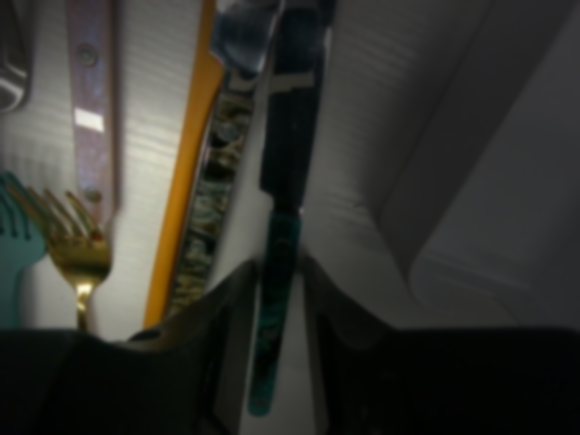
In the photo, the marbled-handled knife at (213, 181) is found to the left of the gripper.
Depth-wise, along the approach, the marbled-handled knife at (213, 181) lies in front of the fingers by 1.0 centimetres.
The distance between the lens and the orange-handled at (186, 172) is 12.7 centimetres.
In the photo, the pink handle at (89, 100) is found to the left of the gripper.
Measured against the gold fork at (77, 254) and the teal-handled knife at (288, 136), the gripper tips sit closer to the teal-handled knife.
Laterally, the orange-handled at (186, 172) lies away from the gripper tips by 3.2 centimetres left.
